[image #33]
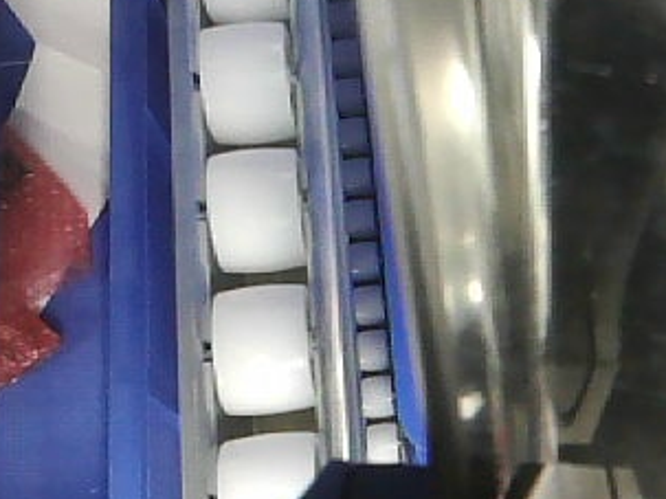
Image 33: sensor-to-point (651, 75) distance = 151mm.
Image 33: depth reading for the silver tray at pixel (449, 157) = 111mm.
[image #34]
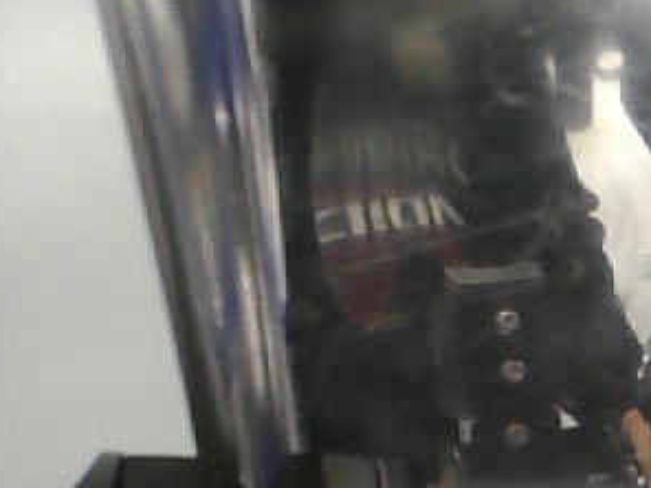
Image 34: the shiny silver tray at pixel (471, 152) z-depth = 187mm.
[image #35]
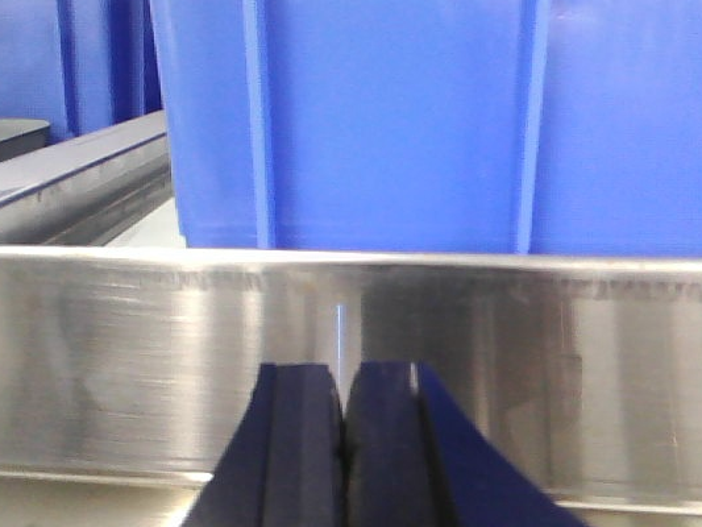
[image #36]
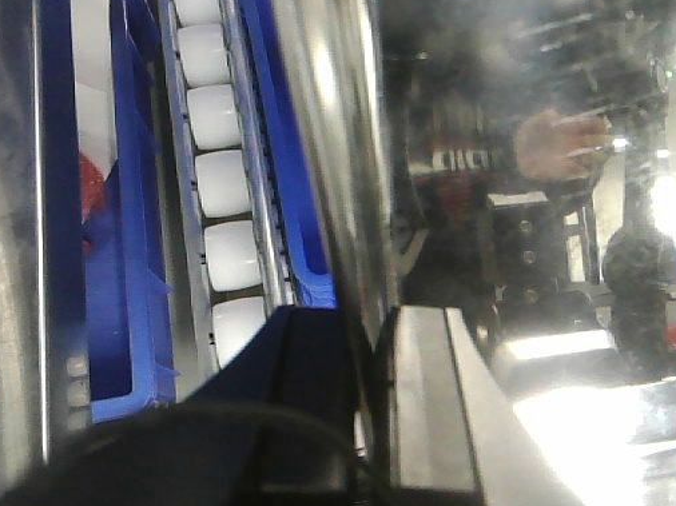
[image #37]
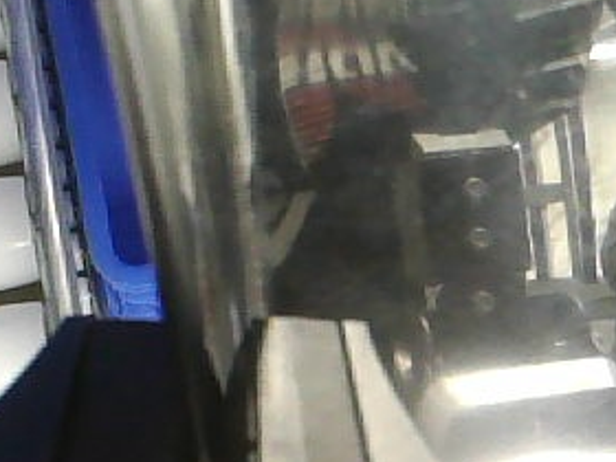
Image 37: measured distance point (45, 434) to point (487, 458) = 170mm.
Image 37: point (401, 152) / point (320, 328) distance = 73mm.
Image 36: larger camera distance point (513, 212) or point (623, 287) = Point (623, 287).
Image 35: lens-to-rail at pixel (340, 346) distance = 200mm.
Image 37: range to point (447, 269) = 198mm.
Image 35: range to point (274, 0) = 177mm.
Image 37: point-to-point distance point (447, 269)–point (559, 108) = 35mm.
